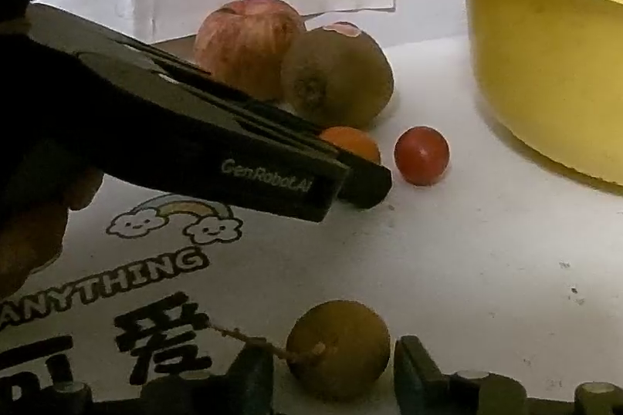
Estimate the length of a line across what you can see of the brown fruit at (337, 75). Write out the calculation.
Physical span ≈ 5.6 cm
Edges: (282, 75), (392, 75)
Span in the image = 392 - 282 = 110 px
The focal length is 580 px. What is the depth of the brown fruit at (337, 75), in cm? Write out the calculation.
Distance from the camera = focal length * physical span / span in the image = 580 * 5.6 / 110 = 29.5 cm
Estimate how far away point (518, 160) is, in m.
0.279
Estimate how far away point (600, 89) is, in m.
0.205
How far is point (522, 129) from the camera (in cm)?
26.0
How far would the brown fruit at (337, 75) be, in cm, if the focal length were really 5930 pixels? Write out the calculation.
Distance from the camera = focal length * physical span / span in the image = 5930 * 5.6 / 110 = 301.9 cm
